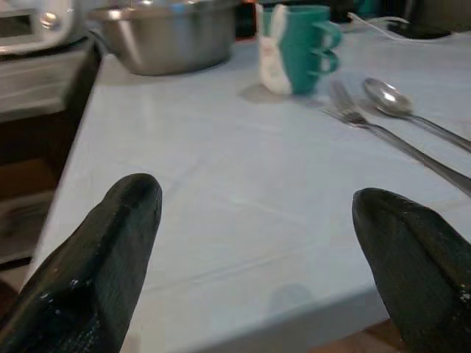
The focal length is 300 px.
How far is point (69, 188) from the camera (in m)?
0.241
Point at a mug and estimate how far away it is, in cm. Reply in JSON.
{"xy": [295, 33], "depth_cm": 32.0}
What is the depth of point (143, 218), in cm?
8.3
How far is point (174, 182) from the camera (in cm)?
24.0
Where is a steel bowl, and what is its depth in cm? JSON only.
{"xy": [143, 45], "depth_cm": 47.0}
